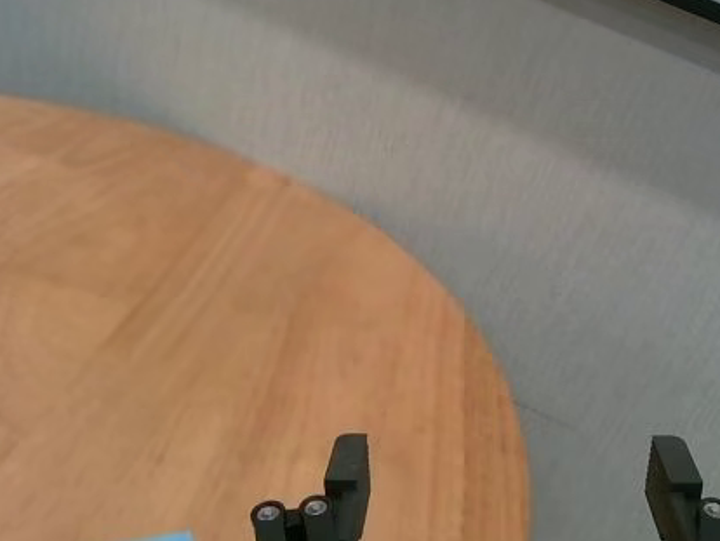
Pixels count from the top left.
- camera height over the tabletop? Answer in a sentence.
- The camera is at 25.1 cm.
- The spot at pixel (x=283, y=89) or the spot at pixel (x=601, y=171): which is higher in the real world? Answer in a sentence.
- The spot at pixel (x=601, y=171) is higher.
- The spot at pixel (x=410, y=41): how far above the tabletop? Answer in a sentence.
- Its height is 14.6 cm.
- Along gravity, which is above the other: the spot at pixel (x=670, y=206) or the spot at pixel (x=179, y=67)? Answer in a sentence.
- It's the spot at pixel (x=670, y=206).
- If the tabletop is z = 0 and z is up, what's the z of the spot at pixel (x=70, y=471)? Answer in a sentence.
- It's 0.0 cm up.
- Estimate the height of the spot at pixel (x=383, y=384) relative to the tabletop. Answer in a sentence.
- Its height is 0.0 cm.
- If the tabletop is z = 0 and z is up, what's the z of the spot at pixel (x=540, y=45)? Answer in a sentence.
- It's 17.9 cm up.
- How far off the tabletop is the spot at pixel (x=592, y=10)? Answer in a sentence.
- Its height is 21.4 cm.
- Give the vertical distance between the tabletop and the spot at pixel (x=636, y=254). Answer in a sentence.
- It's 6.0 cm up.
